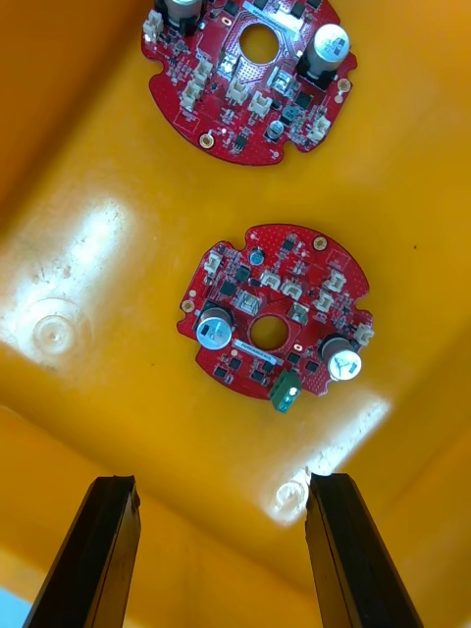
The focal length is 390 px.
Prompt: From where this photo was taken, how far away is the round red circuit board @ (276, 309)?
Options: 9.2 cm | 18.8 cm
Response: 18.8 cm

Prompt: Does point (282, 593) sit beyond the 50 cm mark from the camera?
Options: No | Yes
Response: No

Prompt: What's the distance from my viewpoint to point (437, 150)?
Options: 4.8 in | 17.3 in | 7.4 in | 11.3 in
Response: 7.4 in

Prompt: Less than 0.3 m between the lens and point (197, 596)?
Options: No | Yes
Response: Yes

